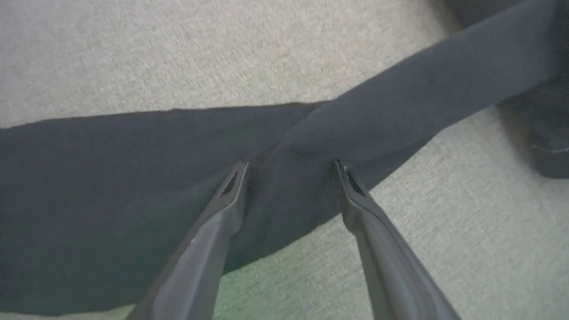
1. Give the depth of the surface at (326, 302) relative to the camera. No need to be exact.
The camera is 0.11 m from the surface at (326, 302).
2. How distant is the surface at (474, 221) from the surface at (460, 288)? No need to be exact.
0.04 m
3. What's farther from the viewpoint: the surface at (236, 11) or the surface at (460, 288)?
Looks like the surface at (236, 11).
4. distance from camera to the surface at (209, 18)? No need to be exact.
About 0.14 m.
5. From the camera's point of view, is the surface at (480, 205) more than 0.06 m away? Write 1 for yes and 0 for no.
1
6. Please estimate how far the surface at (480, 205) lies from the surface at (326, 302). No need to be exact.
approx 0.11 m
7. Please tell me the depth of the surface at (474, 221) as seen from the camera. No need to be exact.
Depth: 0.12 m.
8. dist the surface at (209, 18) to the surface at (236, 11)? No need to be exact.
Approximately 0.02 m.
